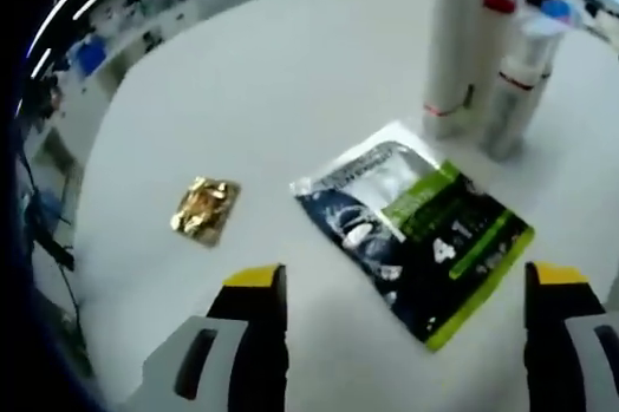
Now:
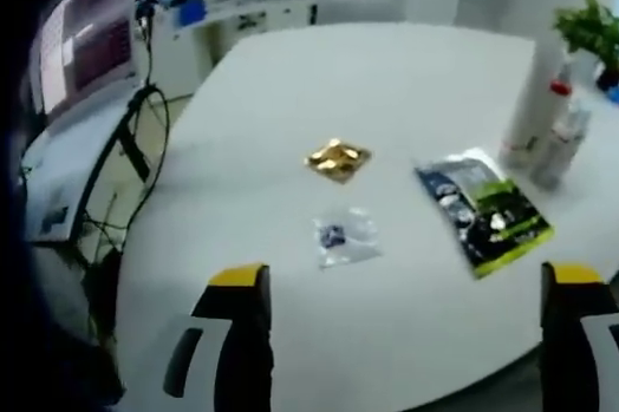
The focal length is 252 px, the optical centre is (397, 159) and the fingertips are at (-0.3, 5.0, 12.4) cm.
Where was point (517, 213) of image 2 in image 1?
[474, 220]
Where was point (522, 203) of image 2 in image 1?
[475, 196]
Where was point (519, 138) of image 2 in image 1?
[448, 98]
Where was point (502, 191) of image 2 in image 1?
[442, 189]
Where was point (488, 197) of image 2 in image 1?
[421, 208]
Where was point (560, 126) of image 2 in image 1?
[514, 66]
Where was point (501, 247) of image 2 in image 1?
[459, 291]
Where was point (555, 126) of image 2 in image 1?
[506, 67]
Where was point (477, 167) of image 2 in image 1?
[393, 155]
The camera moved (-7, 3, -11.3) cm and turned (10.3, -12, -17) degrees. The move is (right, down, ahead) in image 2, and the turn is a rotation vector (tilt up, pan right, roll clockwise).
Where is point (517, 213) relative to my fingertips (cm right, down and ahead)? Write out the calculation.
Same point in image 1: (474, 220)
Lens distortion: significant, but it mostly cancels in the depth
With the camera's turn undone = (474, 220) rotated by (-10.3, 12, 17) degrees = (511, 311)
Shift in y = 311 − 213 = 98 px
Pixels from centre = 311 − 159 = 152 px
Depth = (focal length × move down − pixels from centre × move ahead) / shift = (252 × 3 − 152 × (-11.3)) / 98 = (756 − (-1717.6)) / 98 = 2473.6 / 98 = 25.2 cm
Right of the camera ≈ 13.4 cm
Down from the camera ≈ 6.0 cm
Offset = (right, down, depth) − fingertips = (13.4, 6.0, 25.2) − (-0.3, 5.0, 12.4) = (13.7, 1.0, 12.8) cm
Between the fingers? no
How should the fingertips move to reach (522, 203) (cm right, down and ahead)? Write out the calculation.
Same point in image 1: (475, 196)
Lens distortion: significant, but it mostly cancels in the depth
With the camera's turn undone = (475, 196) rotated by (-10.3, 12, 17) degrees = (519, 283)
Shift in y = 283 − 203 = 80 px
Pixels from centre = 283 − 159 = 124 px
Depth = (focal length × move down − pixels from centre × move ahead) / shift = (252 × 3 − 124 × (-11.3)) / 80 = (756 − (-1401.2)) / 80 = 2157.2 / 80 = 27.0 cm
Right of the camera ≈ 15.0 cm
Down from the camera ≈ 5.3 cm
Offset = (right, down, depth) − fingertips = (15.0, 5.3, 27.0) − (-0.3, 5.0, 12.4) = (15.3, 0.3, 14.6) cm
Between the fingers? no
